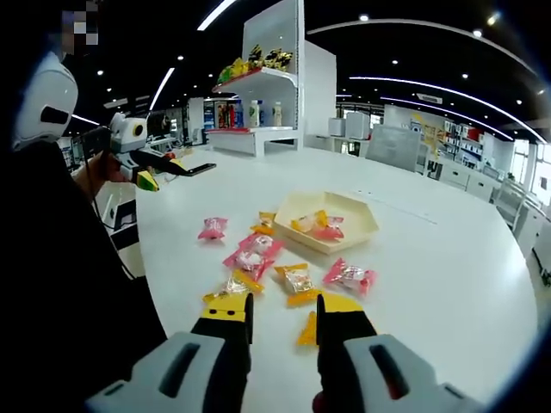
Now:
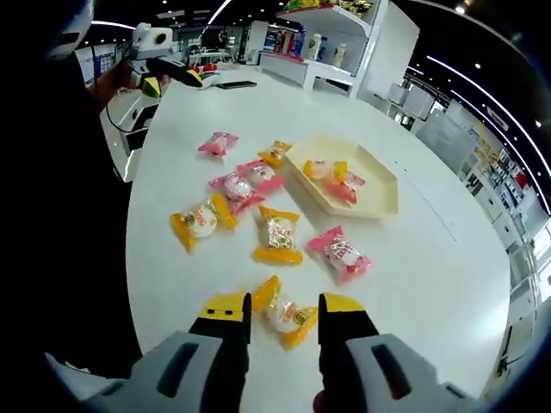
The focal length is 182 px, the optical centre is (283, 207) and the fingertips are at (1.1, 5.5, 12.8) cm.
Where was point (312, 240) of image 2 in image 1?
[324, 277]
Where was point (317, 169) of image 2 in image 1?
[303, 225]
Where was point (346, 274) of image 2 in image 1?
[361, 287]
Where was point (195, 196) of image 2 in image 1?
[217, 277]
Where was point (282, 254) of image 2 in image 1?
[309, 294]
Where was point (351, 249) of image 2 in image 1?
[357, 269]
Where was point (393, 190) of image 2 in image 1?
[367, 214]
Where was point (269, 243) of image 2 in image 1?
[295, 291]
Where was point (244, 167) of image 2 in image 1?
[245, 242]
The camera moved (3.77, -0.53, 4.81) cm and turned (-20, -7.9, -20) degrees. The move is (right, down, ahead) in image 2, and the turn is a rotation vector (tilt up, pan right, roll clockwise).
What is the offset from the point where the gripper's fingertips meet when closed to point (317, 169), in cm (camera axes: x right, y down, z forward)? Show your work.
Match in image 1: (303, 225)
Lens distortion: small
Corrected for the turn = (303, 225) rotated by (20, 7.9, 20) degrees = (333, 172)
Shift in x = 333 - 317 = 16 px
Pixels from centre = 333 - 283 = 50 px
Depth = (focal length * move right - pixels from centre * move ahead) / shift = (182 * 3.77 - 50 * 4.81) / 16 = (686.14 - 240.5) / 16 = 445.64 / 16 = 27.9 cm
Right of the camera = (x - centre x) * depth / focal length = (317 - 283) * 27.9 / 182 = 5.2 cm
Down from the camera = (y - centre y) * depth / focal length = (169 - 207) * 27.9 / 182 = -5.8 cm
From the fingertips = (right, down, depth) - fingertips = (5.2, -5.8, 27.9) - (1.1, 5.5, 12.8) = (4.1, -11.3, 15.1) cm
Between the fingers? no
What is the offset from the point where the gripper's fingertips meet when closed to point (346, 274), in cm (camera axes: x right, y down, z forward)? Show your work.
Match in image 1: (361, 287)
Lens distortion: too large to triangulate
Depth ~ 17.5 cm
Right of the camera ~ 6.7 cm
Down from the camera ~ 7.0 cm
From the fingertips = (right, down, depth) - fingertips = (6.7, 7.0, 17.5) - (1.1, 5.5, 12.8) = (5.6, 1.5, 4.7) cm
Between the fingers? no
